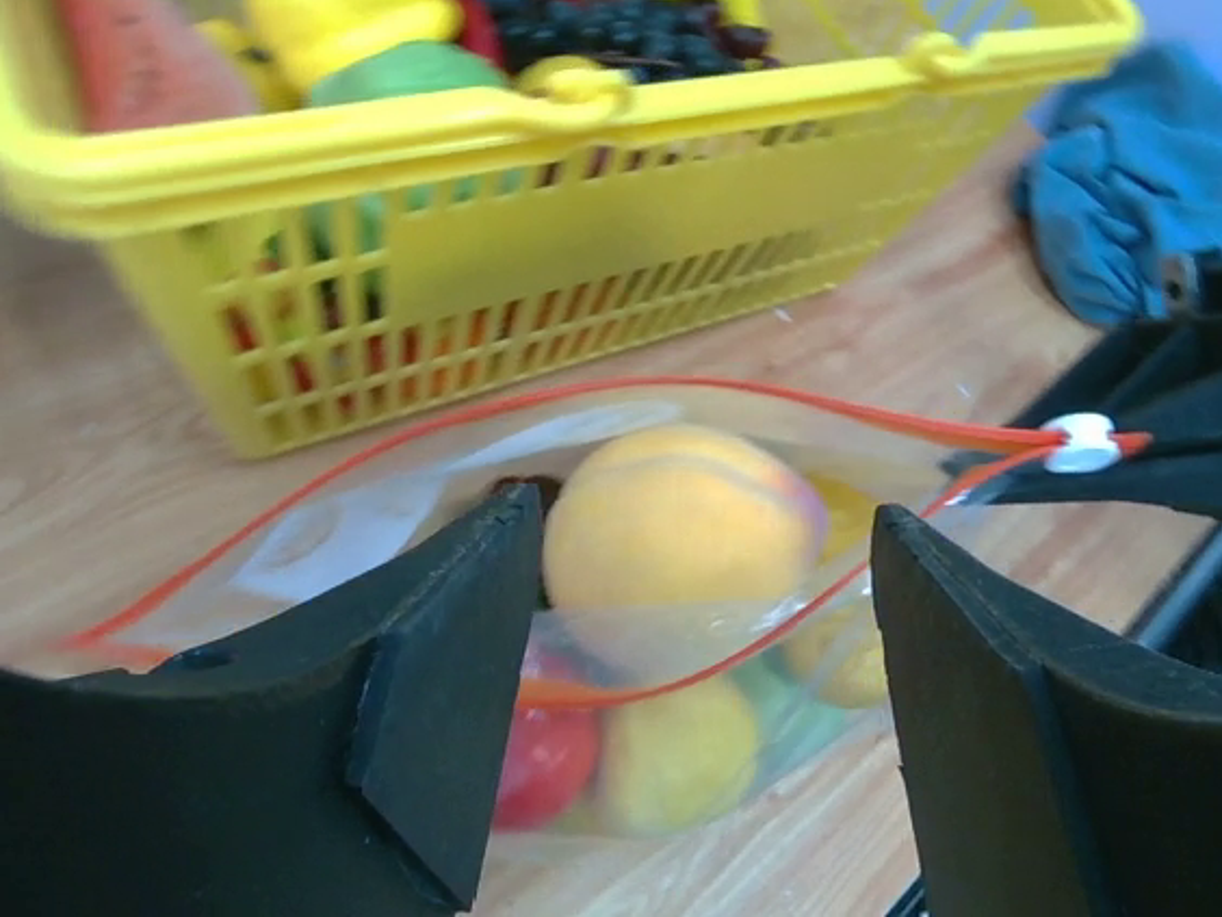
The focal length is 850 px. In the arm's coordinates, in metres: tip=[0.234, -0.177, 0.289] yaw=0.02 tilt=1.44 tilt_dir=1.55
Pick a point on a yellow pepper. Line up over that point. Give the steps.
Yellow pepper: at (326, 7)
Going straight down, the gripper lands at: (577, 671)
Gap right in the image ≈ -0.140 m
Gap up in the image ≈ 0.282 m
Image right, in the arm's axes = (cos(yaw), sin(yaw)) = (cos(0.02), sin(0.02)) = (1.000, 0.020)
Image up, in the arm's axes = (-sin(yaw), cos(yaw)) = (-0.020, 1.000)
Move = gap right × image right + gap up × image up = -0.140 × (1.000, 0.020) + 0.282 × (-0.020, 1.000) = (-0.146, 0.279) m
Target = tip + move = (0.234, -0.177) + (-0.146, 0.279) = (0.088, 0.102) m
Distance to move = √((-0.146)² + 0.279²) = 0.315 m
Lined up before moving (within 0.02 m)? 0.315 ≥ 0.02, so no
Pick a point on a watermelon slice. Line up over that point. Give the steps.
Watermelon slice: at (152, 70)
Going straight down, the gripper lands at: (577, 671)
Gap right in the image ≈ -0.194 m
Gap up in the image ≈ 0.227 m
Image right, in the arm's axes = (cos(yaw), sin(yaw)) = (cos(0.02), sin(0.02)) = (1.000, 0.020)
Image up, in the arm's axes = (-sin(yaw), cos(yaw)) = (-0.020, 1.000)
Move = gap right × image right + gap up × image up = -0.194 × (1.000, 0.020) + 0.227 × (-0.020, 1.000) = (-0.199, 0.223) m
Target = tip + move = (0.234, -0.177) + (-0.199, 0.223) = (0.035, 0.046) m
Distance to move = √((-0.199)² + 0.223²) = 0.299 m
Lined up before moving (within 0.02 m)? 0.299 ≥ 0.02, so no
